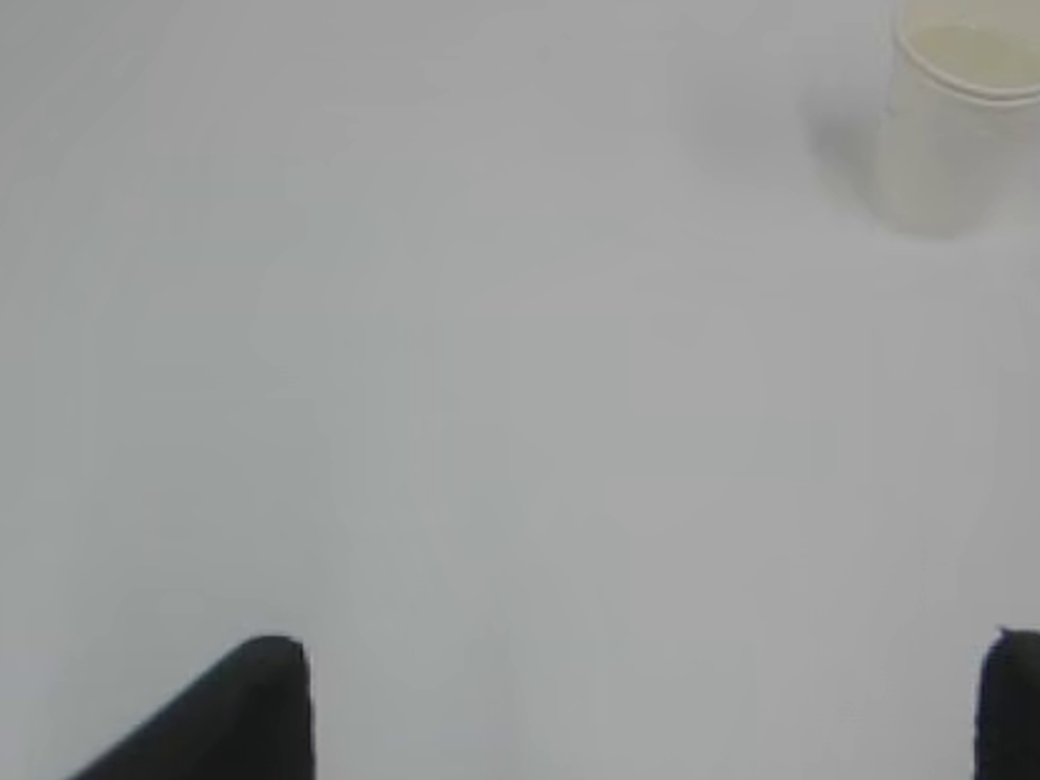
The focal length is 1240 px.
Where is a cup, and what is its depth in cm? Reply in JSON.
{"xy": [983, 44], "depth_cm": 48.3}
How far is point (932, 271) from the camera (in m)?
0.496
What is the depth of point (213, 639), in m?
0.382
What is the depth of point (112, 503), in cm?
40.8
